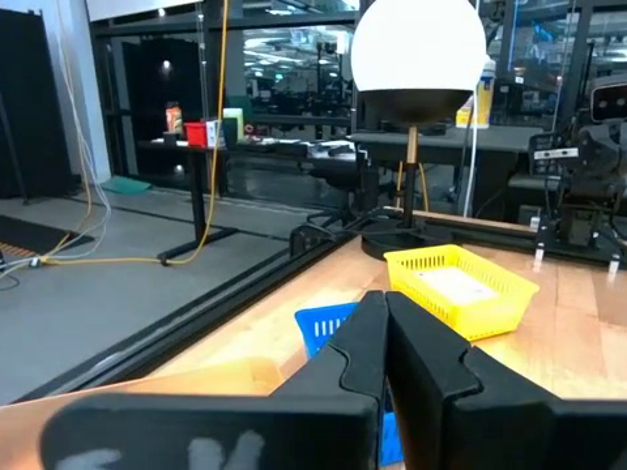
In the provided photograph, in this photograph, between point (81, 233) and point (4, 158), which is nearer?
point (81, 233)

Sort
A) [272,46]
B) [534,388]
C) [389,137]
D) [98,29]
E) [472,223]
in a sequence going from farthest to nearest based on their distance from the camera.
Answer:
[98,29] > [272,46] > [389,137] > [472,223] > [534,388]

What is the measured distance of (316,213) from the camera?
13.206ft

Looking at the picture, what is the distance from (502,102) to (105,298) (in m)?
2.263

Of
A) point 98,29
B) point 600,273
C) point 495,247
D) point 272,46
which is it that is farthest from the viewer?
point 98,29

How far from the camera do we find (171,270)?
283.3 cm

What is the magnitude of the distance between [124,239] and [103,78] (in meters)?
2.579

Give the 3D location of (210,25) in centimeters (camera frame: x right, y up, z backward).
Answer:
(-98.6, 202.9, -415.5)

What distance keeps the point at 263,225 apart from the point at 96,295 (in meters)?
1.634

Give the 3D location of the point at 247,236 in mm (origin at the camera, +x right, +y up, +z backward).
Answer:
(-537, -17, -3529)

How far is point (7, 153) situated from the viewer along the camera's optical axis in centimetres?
438.8

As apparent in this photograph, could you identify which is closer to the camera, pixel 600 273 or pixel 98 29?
pixel 600 273

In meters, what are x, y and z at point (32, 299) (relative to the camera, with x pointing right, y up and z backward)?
(-1.583, -0.366, -2.461)

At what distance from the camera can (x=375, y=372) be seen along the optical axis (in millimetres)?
64

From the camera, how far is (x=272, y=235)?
11.701ft

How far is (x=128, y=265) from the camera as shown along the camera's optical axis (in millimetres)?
2940

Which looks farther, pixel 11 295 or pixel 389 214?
pixel 11 295

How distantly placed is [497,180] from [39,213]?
4.411m

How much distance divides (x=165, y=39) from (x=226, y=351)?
4.854 meters

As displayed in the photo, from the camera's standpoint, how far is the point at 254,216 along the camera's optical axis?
4143 millimetres

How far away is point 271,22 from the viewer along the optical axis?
153.78 inches

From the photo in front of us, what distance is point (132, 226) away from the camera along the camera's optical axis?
3.798 meters

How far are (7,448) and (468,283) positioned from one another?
449 millimetres
